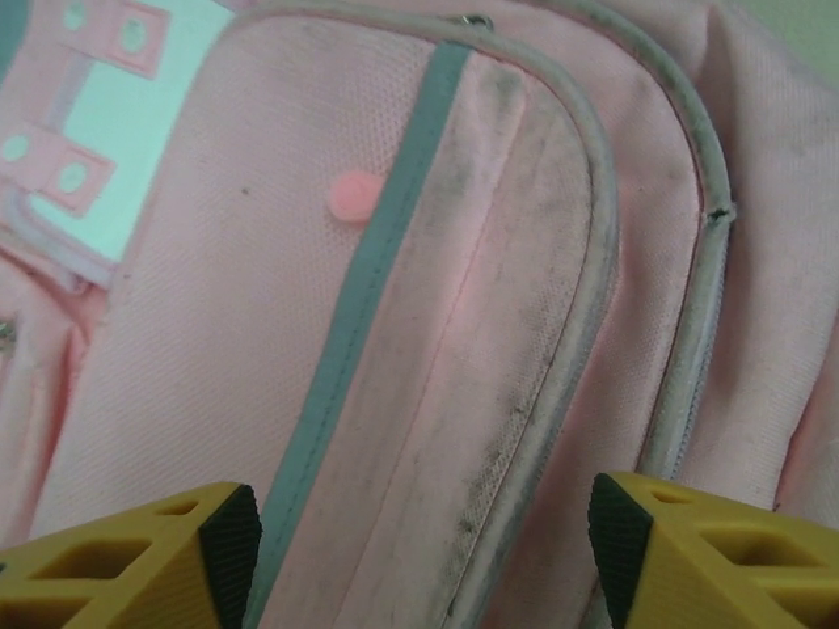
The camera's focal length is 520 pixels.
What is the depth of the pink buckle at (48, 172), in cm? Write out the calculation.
Physical span ≈ 2.4 cm
Edge pixels: (38, 193), (65, 139)
Span in pixels = √((65 − 38)² + (193 − 139)²) = 60 px
Distance from the camera = focal length × physical span / span in pixels = 520 × 2.4 / 60 = 20.8 cm
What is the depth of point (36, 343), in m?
0.19
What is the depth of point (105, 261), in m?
0.18
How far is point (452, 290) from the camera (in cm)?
12.3
